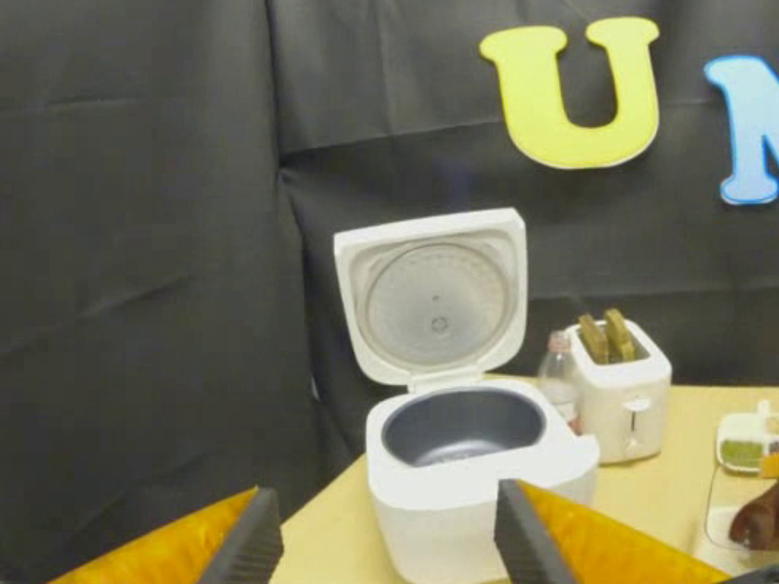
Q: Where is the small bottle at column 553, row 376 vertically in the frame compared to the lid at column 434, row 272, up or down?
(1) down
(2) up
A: (1) down
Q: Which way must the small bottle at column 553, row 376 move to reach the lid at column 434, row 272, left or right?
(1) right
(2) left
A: (2) left
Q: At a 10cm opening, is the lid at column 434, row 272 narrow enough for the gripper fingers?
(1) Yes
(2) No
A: (2) No
